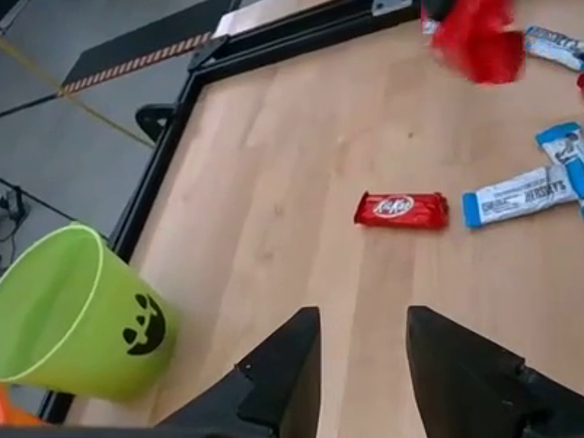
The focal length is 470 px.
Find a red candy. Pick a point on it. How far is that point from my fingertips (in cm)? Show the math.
Where the fingertips would meet: at (363, 335), depth ≈ 11.0 cm
Red candy: at (414, 211), depth ≈ 40.0 cm
Forward = object depth − fingertip depth = 40.0 − 11.0 = 29.0 cm
Right of the fingertips ≈ 7.0 cm
Down from the fingertips ≈ -5.4 cm
Total distance = √(forward² + right² + down²) = √(29.0² + 7.0² + (-5.4)²) = 30.3 cm
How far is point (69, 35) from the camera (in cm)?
400.2
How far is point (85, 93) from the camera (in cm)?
317.5
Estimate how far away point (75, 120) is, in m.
3.043
